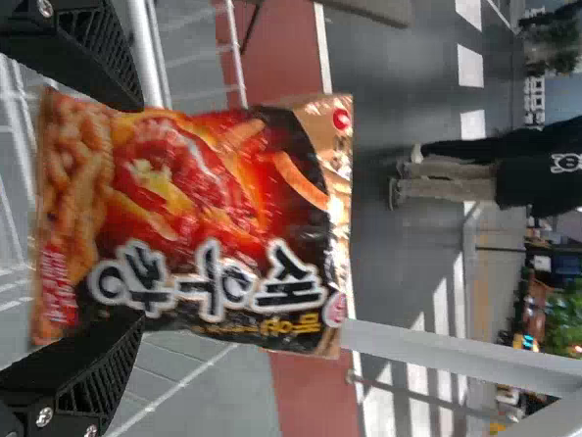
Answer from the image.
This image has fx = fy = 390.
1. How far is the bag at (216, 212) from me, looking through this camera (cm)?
22 centimetres
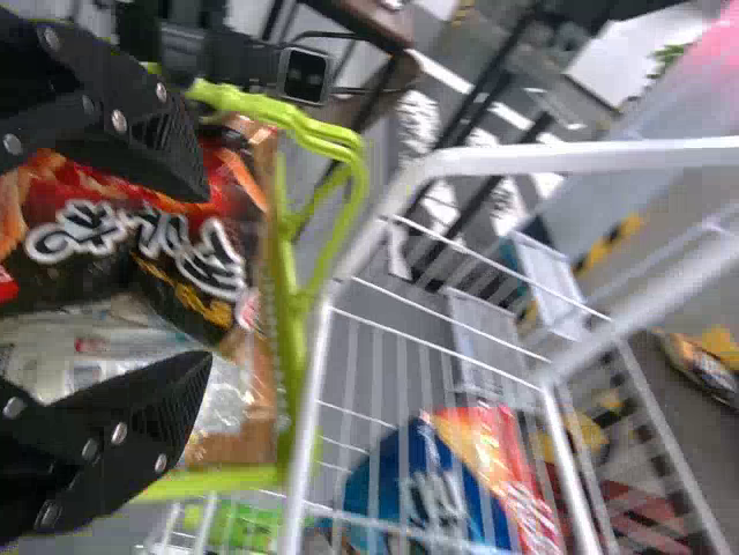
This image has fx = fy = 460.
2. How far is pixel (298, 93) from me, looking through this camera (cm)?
41 centimetres
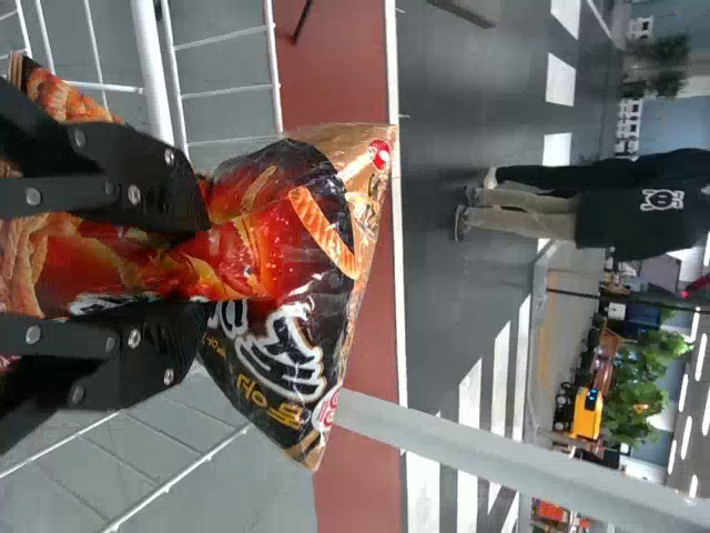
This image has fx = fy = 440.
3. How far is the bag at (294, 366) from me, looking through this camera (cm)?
17 centimetres
